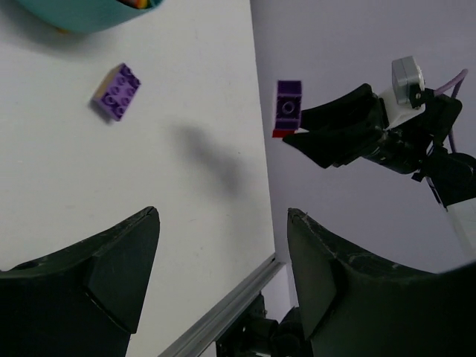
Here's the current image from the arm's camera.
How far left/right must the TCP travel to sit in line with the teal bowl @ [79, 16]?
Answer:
The off-center distance of the teal bowl @ [79, 16] from the gripper centerline is 12.7 centimeters to the left.
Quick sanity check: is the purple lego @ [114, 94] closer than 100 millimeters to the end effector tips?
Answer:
no
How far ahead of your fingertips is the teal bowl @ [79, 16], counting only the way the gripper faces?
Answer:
Along the gripper's pointing direction, the teal bowl @ [79, 16] lies ahead of the fingertips by 18.4 centimeters.
